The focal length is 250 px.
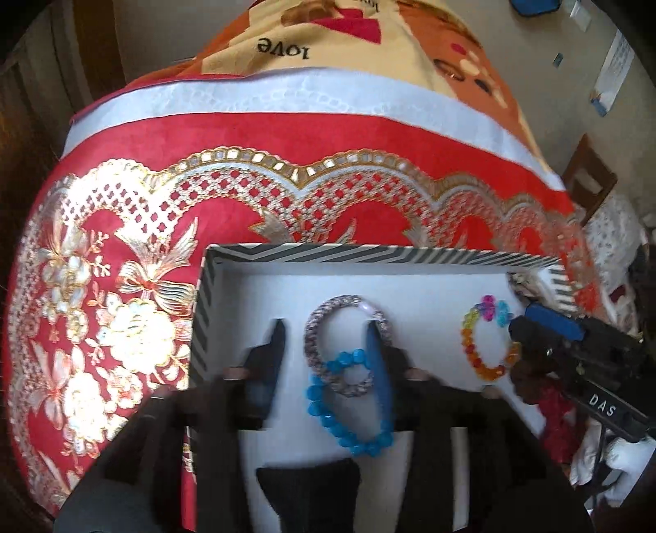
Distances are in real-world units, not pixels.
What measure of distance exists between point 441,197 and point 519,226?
5.09 inches

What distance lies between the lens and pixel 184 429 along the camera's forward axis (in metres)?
0.07

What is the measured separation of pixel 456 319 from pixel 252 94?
0.24 meters

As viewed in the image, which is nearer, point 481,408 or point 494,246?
point 481,408

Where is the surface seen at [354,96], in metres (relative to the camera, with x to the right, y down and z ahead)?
(0.025, -0.145, 0.177)

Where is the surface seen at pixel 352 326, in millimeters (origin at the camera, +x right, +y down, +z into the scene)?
(17, 37, 157)

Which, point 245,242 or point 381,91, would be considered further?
point 381,91

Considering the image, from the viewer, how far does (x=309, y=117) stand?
0.568 ft

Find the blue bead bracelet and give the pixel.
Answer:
(349, 410)

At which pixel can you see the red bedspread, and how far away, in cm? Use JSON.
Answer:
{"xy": [287, 135], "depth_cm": 16.9}

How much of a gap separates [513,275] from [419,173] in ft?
0.45

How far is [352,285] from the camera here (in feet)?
0.55

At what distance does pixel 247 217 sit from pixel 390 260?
0.318ft

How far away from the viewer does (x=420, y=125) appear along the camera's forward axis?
188mm

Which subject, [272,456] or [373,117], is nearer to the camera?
[272,456]

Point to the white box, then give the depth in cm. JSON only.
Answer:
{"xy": [287, 283], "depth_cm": 16.0}

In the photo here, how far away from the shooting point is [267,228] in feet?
0.52

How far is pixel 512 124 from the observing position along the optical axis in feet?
0.76

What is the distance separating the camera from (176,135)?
0.15m

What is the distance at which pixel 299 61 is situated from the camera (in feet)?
0.57

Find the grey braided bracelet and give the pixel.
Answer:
[349, 340]
